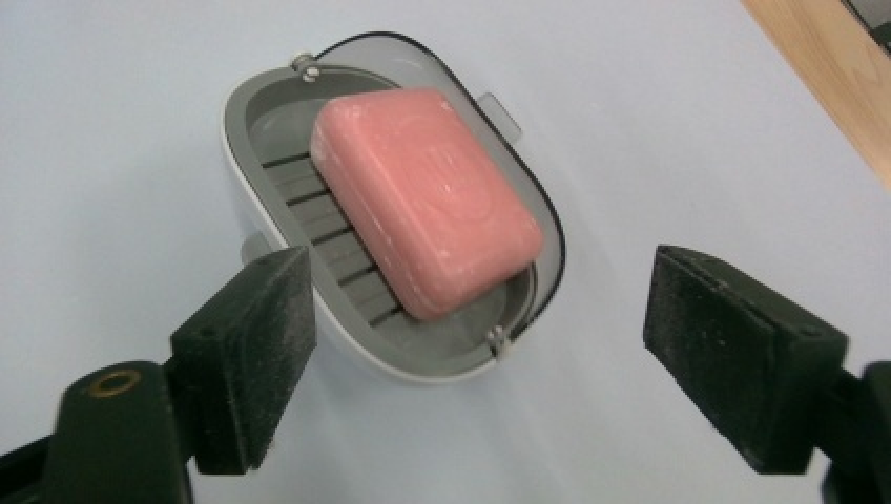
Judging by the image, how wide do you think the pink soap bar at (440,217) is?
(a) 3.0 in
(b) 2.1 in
b
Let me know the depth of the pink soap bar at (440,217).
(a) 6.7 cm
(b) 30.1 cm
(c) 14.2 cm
c
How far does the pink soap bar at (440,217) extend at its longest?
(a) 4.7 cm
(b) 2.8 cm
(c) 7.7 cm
c
